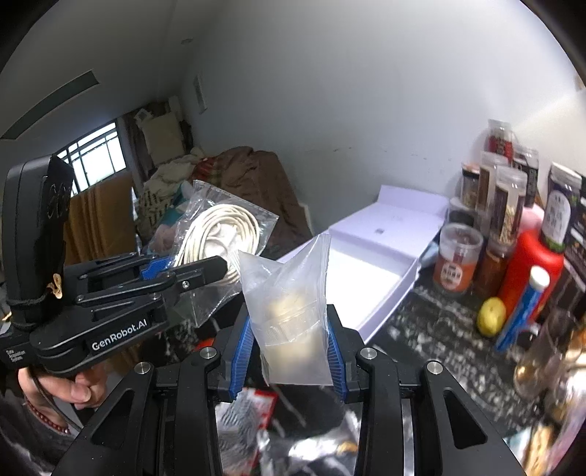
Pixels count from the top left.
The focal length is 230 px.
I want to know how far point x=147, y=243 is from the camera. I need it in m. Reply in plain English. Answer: The distance between the lens and point x=147, y=243 is 1.953 metres.
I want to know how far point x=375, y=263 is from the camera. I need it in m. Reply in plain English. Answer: The range from the camera to point x=375, y=263 is 0.448 metres.
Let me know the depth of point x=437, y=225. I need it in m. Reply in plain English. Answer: The camera is separated from point x=437, y=225 by 0.440 metres.
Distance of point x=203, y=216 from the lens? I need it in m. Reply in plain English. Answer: Seen from the camera, point x=203, y=216 lies at a depth of 0.166 metres.
